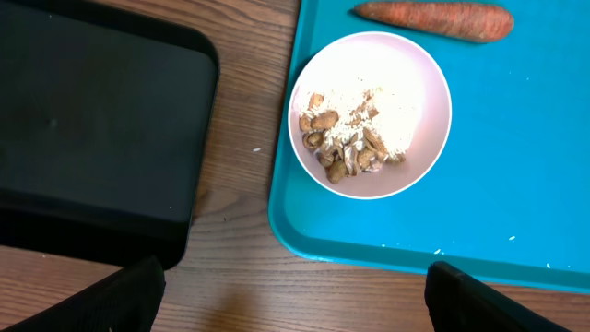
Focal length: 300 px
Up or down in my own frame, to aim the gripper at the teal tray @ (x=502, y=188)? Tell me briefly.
Go down.
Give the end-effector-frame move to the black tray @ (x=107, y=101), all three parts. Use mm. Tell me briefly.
Travel 154 millimeters left, 13 millimeters up and 170 millimeters forward.
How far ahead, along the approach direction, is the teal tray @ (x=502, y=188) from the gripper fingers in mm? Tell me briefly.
Around 176 millimeters forward.
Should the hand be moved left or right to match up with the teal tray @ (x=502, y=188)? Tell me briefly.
It's right for the teal tray @ (x=502, y=188).
